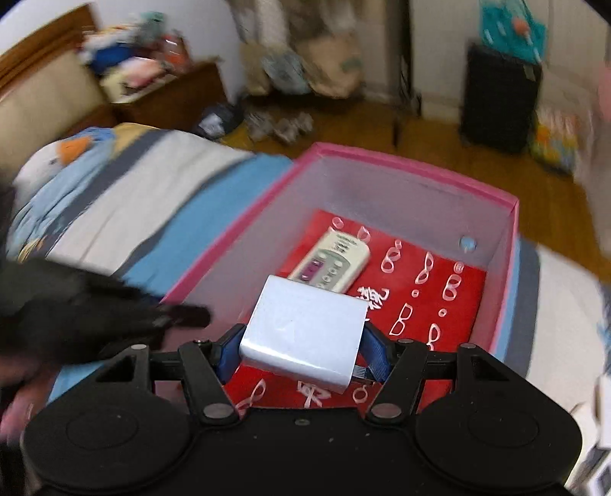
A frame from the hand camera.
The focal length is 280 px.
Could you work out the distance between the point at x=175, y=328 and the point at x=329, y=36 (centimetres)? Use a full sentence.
A string stretched from the point at x=175, y=328 to the point at x=329, y=36 would measure 143.9 cm.
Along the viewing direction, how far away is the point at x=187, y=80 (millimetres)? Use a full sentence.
The point at x=187, y=80 sits 849 mm from the camera.
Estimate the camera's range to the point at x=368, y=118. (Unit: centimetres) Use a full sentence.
Measured from the camera, the point at x=368, y=118 is 132.1 cm away.
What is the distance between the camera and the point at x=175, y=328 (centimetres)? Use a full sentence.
The point at x=175, y=328 has a depth from the camera of 19.1 cm.
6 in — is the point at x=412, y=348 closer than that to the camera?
Yes.
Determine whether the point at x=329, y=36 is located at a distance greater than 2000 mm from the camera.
No.
